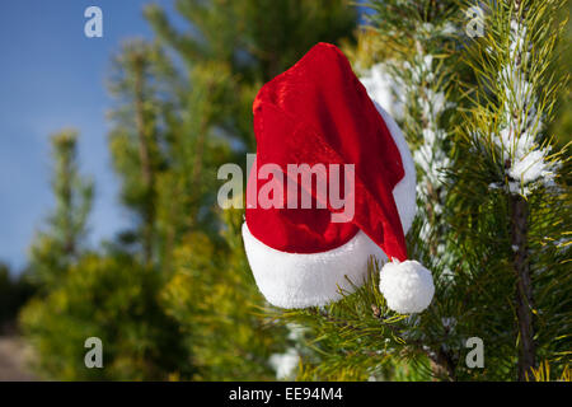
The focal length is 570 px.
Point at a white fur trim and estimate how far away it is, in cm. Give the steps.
Pixel: (334, 262)
Endpoints: (268, 300), (413, 178)
Apparent span = sqrt((413 - 268)^2 + (300 - 178)^2) = 189 px
Real span: about 22.5 cm
Depth = focal length * real span / apparent span = 570 * 22.5 / 189 = 67.9 cm
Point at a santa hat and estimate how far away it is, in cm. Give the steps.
Pixel: (378, 188)
Endpoints: (312, 48), (347, 290)
Apparent span = sqrt((347 - 312)^2 + (290 - 48)^2) = 245 px
Real span: about 29.0 cm
Depth = focal length * real span / apparent span = 570 * 29.0 / 245 = 67.5 cm
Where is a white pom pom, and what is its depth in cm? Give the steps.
Pixel: (407, 286)
Endpoints: (384, 266), (427, 305)
Apparent span = sqrt((427 - 384)^2 + (305 - 266)^2) = 58 px
Real span: about 6.4 cm
Depth = focal length * real span / apparent span = 570 * 6.4 / 58 = 62.9 cm
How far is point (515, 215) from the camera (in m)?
0.72
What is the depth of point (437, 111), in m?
0.82
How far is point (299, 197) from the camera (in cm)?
68.7
